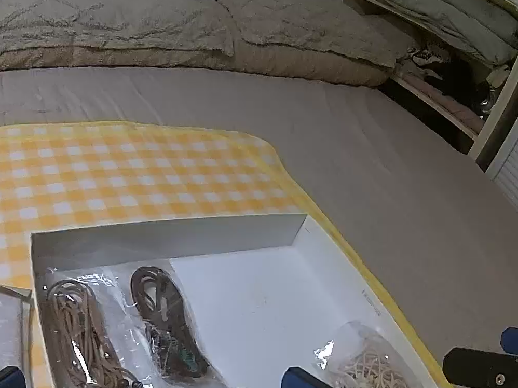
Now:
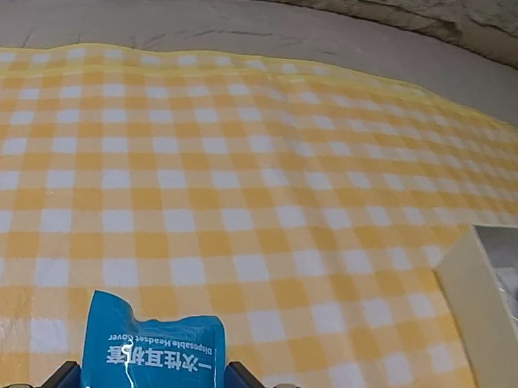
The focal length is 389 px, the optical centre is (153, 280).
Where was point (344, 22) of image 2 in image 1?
[92, 77]
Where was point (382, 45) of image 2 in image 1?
[121, 92]
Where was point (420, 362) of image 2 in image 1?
out of view
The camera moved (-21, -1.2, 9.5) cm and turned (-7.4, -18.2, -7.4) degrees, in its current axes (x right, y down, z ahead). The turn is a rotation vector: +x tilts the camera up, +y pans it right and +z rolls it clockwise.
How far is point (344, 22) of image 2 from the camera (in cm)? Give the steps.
Same point in image 1: (92, 77)
Lens distortion: too large to triangulate
Depth ≈ 54.6 cm
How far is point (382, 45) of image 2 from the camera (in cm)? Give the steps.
Same point in image 1: (121, 92)
Lens distortion: too large to triangulate
Depth ≈ 50.0 cm
